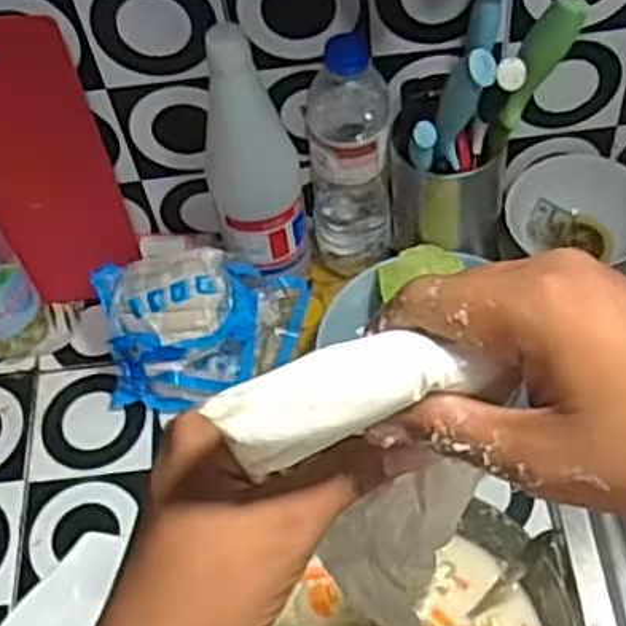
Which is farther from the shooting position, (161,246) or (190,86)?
(161,246)

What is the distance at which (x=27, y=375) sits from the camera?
0.791 metres

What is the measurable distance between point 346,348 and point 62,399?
0.546 m

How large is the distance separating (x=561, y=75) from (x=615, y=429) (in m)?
0.519

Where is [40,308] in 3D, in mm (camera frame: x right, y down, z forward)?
(-235, -4, 796)

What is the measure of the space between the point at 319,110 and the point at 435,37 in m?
0.100

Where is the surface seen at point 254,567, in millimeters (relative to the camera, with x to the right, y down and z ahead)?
(-19, 83, 296)

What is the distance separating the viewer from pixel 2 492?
2.407 ft

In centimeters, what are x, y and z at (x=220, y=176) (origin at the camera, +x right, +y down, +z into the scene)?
(-6.9, -10.3, 69.0)

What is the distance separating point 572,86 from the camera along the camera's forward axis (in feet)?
2.361

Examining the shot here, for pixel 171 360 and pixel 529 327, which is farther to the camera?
pixel 171 360

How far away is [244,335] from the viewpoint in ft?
2.375

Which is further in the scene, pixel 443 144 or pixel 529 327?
pixel 443 144

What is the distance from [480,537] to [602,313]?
1.222ft

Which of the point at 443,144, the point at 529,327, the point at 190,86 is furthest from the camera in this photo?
the point at 190,86

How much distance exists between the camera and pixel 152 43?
66.7 cm

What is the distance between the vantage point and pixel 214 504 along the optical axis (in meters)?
0.304

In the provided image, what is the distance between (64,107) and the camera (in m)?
0.674

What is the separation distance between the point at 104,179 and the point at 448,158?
0.273m

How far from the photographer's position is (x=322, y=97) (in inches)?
26.60

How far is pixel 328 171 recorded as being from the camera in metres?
0.694

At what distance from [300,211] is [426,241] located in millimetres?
104

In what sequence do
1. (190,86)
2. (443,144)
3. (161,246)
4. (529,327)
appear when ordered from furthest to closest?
(161,246) → (190,86) → (443,144) → (529,327)
